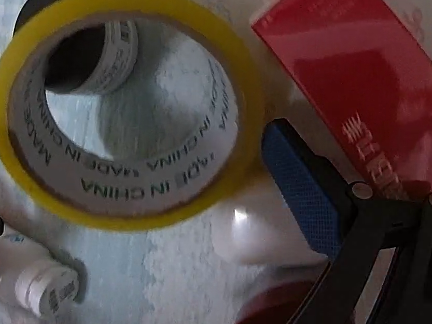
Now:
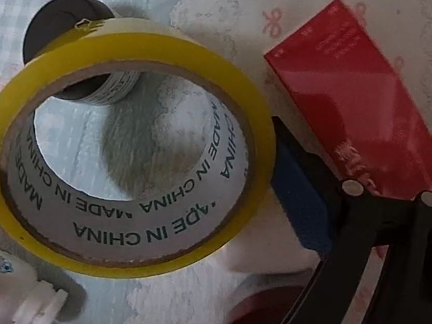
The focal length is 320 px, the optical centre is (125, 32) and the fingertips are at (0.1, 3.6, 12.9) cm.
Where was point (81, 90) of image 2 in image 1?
[79, 72]
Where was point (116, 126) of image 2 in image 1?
[118, 114]
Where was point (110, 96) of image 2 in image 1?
[108, 80]
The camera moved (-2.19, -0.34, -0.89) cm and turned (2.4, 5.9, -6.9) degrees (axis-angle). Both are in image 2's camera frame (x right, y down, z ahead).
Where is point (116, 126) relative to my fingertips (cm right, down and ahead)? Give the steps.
In image 1: (118, 114)
Lens distortion: small
Corrected for the turn = (118, 114) rotated by (-2.4, -5.9, 6.9) degrees = (74, 126)
Parallax in x = 74 − 116 = -42 px
Pixels from centre = 74 − 125 = -51 px
Depth = (focal length × move right − pixels from centre × move ahead) / parallax = (320 × (-2.19) − (-51) × (-0.89)) / (-42) = (-700.8 − 45.39) / (-42) = -746.19 / (-42) = 17.8 cm
Right of the camera ≈ -0.5 cm
Down from the camera ≈ 5.4 cm
Offset = (right, down, depth) − fingertips = (-0.5, 5.4, 17.8) − (0.1, 3.6, 12.9) = (-0.6, 1.8, 4.9) cm
Is that point where the fingertips would close? no
